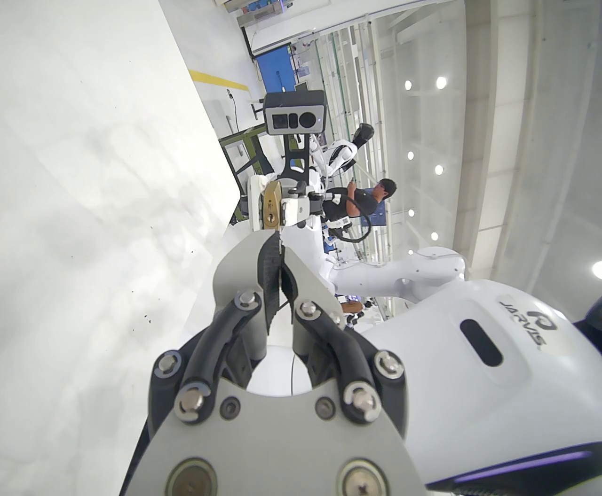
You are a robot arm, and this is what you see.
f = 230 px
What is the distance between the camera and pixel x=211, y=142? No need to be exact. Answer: Around 59 cm
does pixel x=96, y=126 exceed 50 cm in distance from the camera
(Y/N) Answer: N
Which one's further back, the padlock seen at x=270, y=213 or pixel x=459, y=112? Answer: Pixel x=459, y=112
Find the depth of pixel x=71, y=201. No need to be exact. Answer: Around 22 cm
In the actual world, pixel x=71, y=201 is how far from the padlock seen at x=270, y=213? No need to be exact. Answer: Around 21 cm
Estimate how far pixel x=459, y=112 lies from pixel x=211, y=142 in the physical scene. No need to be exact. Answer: Around 460 cm
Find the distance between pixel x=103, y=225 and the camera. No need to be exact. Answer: Around 25 cm
